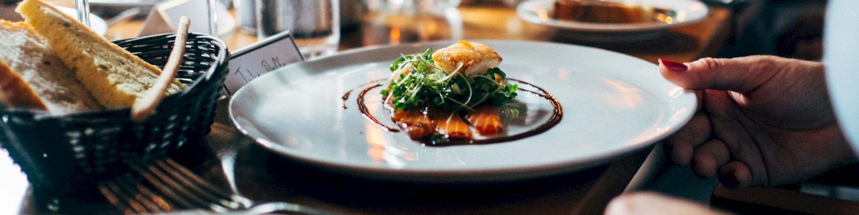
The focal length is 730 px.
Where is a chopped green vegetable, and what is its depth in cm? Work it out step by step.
Location: (443, 86)
Opposite edges: (390, 81), (515, 91)
Span in pixels = √((515 - 390)² + (91 - 81)²) = 125 px
Real span ≈ 7.6 cm
Distance = focal length · real span / span in pixels = 730 · 7.6 / 125 = 44.4 cm
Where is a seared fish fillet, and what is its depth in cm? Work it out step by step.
Location: (466, 57)
Opposite edges: (432, 57), (501, 58)
Span in pixels = √((501 - 432)² + (58 - 57)²) = 69 px
Real span ≈ 4.3 cm
Distance = focal length · real span / span in pixels = 730 · 4.3 / 69 = 45.5 cm
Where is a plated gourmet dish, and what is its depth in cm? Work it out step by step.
Location: (454, 97)
Opposite edges: (344, 95), (559, 105)
Span in pixels = √((559 - 344)² + (105 - 95)²) = 215 px
Real span ≈ 12.9 cm
Distance = focal length · real span / span in pixels = 730 · 12.9 / 215 = 43.8 cm
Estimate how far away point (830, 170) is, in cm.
47.7
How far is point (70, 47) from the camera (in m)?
0.34
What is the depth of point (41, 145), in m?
0.30
